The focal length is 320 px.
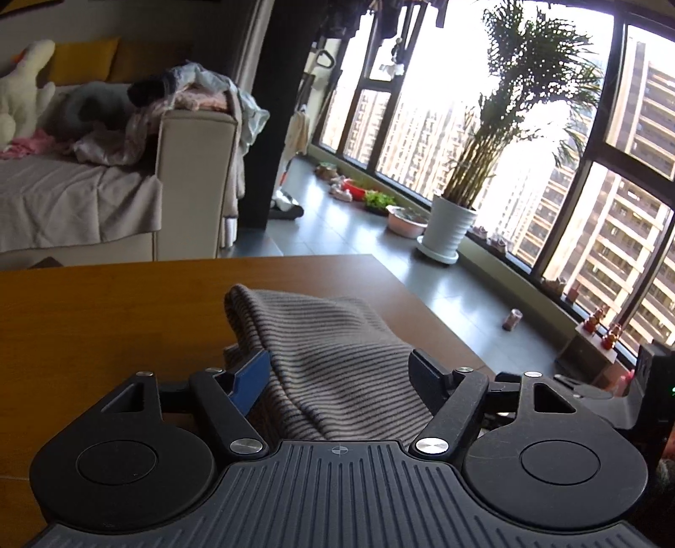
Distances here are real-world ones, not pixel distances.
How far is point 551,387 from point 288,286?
33.8 centimetres

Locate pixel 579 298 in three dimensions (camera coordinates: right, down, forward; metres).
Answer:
(1.512, 0.127, 1.551)

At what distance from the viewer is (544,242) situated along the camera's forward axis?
171.7 centimetres

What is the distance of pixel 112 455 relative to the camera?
0.160 feet

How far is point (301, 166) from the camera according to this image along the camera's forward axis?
346.8cm

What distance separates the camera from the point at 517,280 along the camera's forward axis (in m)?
1.824

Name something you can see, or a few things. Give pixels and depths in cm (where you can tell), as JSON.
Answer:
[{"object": "striped garment", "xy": [338, 358]}, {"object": "wooden table", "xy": [106, 329], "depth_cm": 23.7}, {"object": "white potted plant", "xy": [449, 228], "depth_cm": 189.5}]

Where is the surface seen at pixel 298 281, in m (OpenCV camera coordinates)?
(-0.051, 0.004, 0.404)

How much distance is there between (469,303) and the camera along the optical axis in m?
1.682

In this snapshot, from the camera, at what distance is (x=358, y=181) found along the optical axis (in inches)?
122.36

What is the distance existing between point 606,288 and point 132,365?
215.3 centimetres

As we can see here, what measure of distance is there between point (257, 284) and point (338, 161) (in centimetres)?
335.9

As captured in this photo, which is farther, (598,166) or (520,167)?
(520,167)

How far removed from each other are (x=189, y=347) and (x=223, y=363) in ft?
0.119

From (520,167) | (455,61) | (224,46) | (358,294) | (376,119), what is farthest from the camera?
(376,119)

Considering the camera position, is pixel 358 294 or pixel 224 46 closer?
pixel 358 294

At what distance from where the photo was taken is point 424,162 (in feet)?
8.416

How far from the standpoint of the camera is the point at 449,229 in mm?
1902
